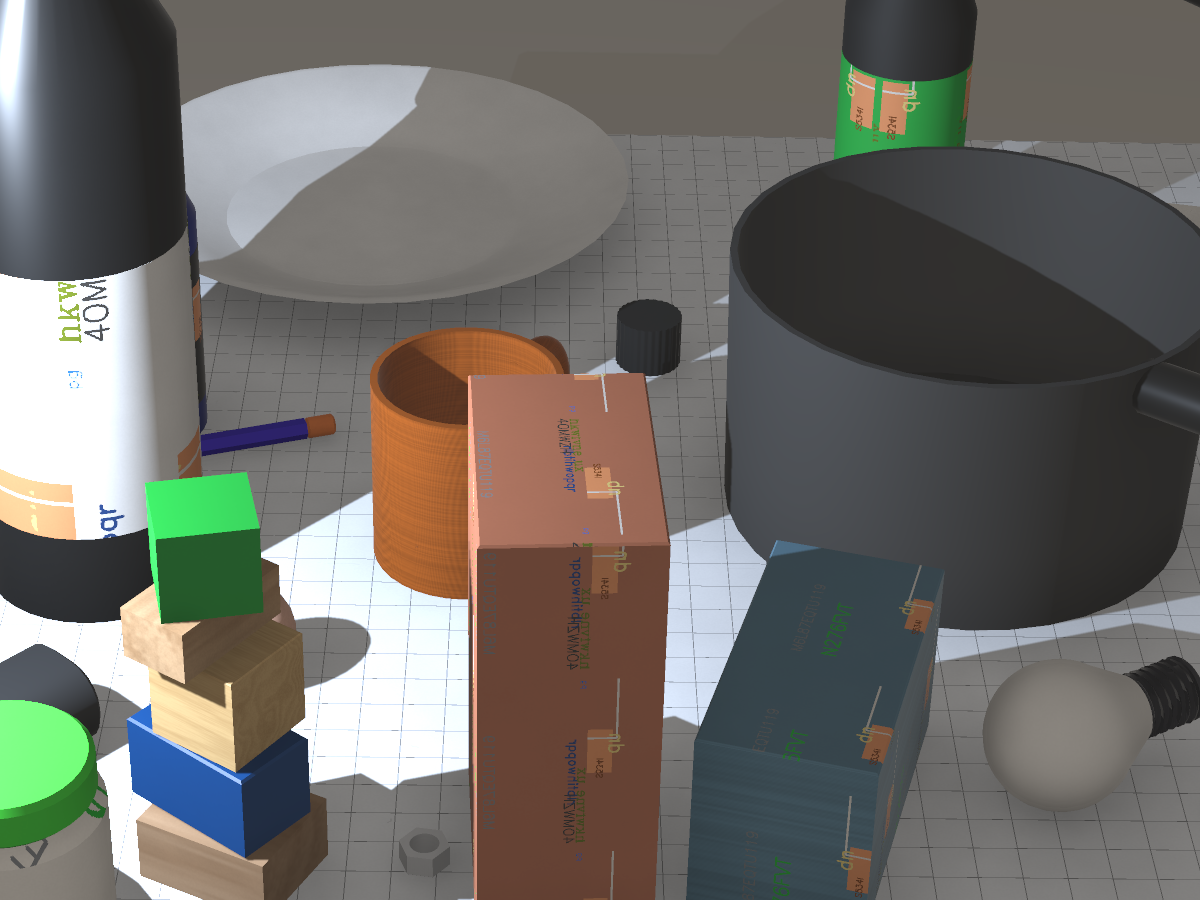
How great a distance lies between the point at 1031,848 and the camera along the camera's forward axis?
107.3cm

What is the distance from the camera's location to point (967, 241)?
4.289 ft

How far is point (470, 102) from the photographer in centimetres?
153.1

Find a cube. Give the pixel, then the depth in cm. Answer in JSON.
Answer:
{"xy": [204, 547], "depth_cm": 96.7}

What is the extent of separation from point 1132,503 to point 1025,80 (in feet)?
7.268

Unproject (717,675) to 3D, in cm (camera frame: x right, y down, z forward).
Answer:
(4.6, 8.8, 115.6)

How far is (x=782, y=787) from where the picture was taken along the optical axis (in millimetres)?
1004

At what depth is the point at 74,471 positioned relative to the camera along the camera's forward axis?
113.6cm

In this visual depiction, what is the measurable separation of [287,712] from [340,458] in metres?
0.274

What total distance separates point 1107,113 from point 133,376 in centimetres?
228.9

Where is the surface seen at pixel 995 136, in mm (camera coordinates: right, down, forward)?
(427, -338, 3211)

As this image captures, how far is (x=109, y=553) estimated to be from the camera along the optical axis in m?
1.159

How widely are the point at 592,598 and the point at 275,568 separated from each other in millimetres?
128

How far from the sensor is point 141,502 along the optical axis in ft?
3.784

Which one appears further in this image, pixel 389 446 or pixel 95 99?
pixel 389 446

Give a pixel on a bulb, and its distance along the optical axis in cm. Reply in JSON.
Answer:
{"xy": [1081, 727], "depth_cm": 105.7}

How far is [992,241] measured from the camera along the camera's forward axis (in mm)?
1306

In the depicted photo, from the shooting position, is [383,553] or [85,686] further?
[383,553]
